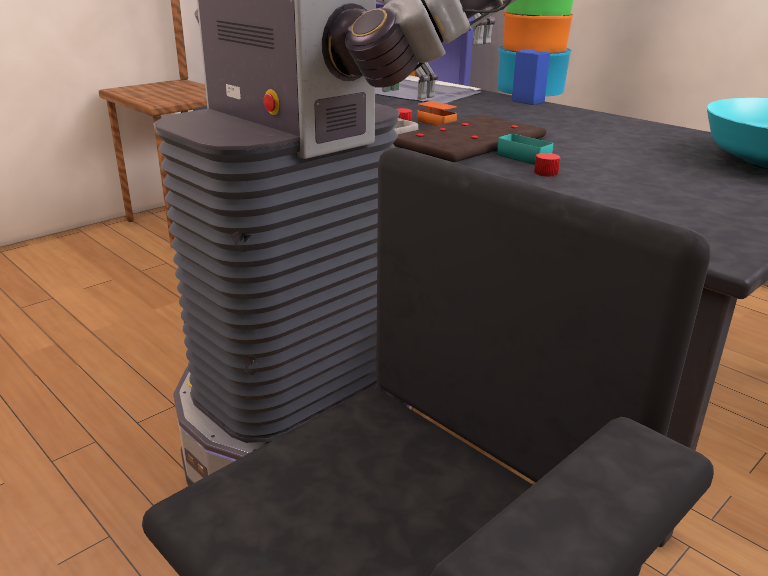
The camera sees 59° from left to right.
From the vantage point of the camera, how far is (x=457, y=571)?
62.6cm

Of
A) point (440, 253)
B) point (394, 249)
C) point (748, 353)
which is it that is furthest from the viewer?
point (748, 353)

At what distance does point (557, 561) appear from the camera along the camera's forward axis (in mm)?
637

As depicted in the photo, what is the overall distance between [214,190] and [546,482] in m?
0.807

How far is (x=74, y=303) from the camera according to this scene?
8.582ft

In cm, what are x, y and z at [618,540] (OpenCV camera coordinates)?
(22.7, 24.4, 66.1)

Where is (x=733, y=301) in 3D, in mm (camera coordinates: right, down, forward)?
(669, 26, 1309)

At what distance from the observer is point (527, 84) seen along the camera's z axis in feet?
8.193

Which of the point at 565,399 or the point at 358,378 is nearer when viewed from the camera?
the point at 565,399

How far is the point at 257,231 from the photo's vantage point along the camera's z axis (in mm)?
1297

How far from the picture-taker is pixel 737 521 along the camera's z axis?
5.447ft

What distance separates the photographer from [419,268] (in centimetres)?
110.3

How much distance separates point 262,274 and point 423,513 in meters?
0.560

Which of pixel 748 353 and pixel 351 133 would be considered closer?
pixel 351 133

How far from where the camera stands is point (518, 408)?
1.039 metres

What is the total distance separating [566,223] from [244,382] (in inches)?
32.01

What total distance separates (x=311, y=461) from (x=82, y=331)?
1.620 metres

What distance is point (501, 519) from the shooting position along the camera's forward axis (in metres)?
0.685

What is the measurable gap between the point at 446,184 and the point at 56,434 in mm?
1477

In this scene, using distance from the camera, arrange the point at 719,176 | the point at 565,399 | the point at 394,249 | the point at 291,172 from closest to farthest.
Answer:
1. the point at 565,399
2. the point at 394,249
3. the point at 291,172
4. the point at 719,176

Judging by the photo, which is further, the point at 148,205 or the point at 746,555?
the point at 148,205

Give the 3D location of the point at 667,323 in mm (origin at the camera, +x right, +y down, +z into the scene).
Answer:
(339, 42, 818)

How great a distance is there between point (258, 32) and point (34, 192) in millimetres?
2279
